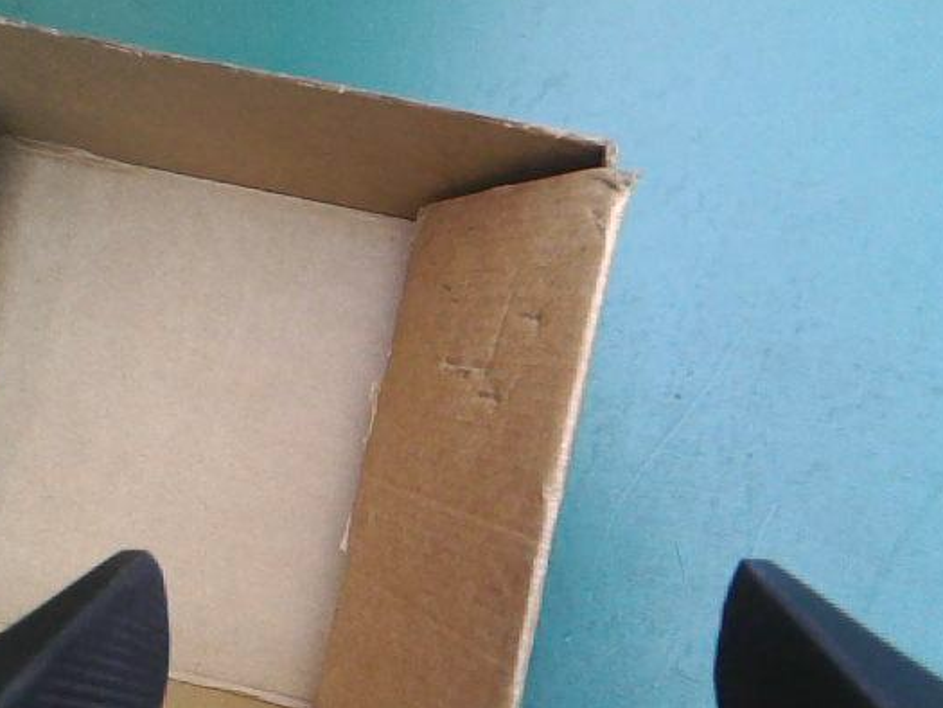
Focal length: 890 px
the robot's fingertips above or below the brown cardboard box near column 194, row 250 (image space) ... below
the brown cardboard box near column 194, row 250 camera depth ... 0.324 m
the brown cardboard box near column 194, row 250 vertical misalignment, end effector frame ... 0.004 m up
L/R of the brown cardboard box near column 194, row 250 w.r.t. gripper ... left
